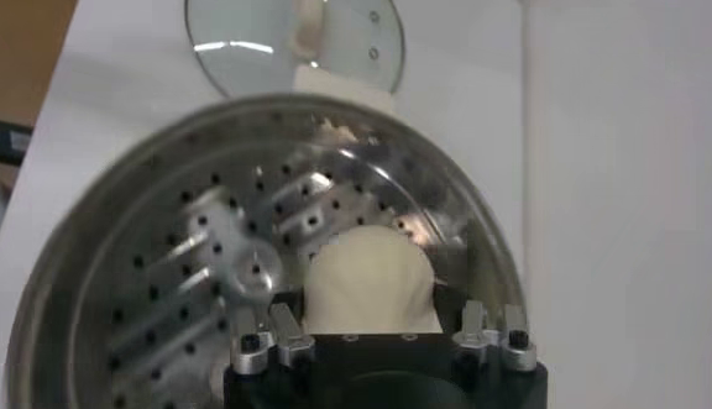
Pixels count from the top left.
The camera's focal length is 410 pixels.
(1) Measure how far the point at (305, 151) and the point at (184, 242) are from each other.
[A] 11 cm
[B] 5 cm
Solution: A
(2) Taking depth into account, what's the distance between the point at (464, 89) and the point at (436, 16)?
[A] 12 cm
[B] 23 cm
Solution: A
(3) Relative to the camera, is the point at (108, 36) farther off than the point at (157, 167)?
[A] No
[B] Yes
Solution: B
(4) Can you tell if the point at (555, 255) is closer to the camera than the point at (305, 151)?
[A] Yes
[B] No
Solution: B
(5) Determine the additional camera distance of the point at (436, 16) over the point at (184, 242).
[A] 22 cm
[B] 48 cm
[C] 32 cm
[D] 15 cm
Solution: C
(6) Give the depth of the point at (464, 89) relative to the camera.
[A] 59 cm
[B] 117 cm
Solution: A
